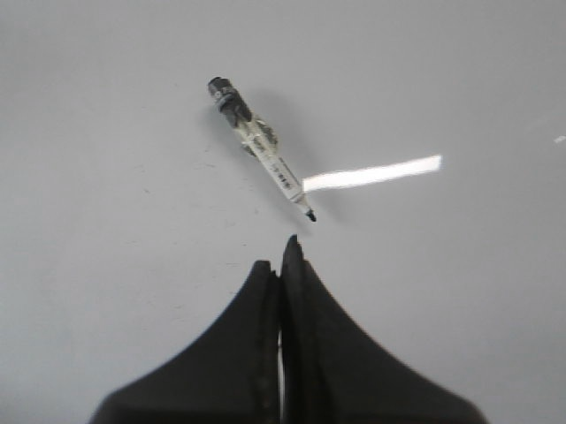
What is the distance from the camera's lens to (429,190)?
14.39 inches

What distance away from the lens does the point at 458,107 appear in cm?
37.0

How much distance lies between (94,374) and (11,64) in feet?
0.891

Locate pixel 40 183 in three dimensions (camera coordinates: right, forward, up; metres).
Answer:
(-0.205, 0.368, 0.008)

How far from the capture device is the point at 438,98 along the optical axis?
0.371 m

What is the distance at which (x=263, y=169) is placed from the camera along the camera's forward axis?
368 mm

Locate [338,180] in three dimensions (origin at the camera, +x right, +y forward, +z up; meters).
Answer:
(0.046, 0.367, 0.010)

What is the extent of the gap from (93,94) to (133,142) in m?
0.055

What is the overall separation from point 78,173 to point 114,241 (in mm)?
65

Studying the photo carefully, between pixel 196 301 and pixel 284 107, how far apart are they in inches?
7.06

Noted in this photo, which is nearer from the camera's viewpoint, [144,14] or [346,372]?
[346,372]

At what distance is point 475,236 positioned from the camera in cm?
36.3

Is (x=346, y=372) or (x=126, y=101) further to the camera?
(x=126, y=101)

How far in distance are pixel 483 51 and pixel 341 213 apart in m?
0.184

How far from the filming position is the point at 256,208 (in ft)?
1.199

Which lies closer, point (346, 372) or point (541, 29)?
point (346, 372)

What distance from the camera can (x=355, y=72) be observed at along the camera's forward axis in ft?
1.223

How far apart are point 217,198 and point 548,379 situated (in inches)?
12.23

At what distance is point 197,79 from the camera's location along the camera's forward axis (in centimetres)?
37.3

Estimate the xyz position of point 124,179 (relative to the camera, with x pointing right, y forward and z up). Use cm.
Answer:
(-13.5, 36.7, 1.1)

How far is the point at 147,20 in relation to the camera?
376 mm
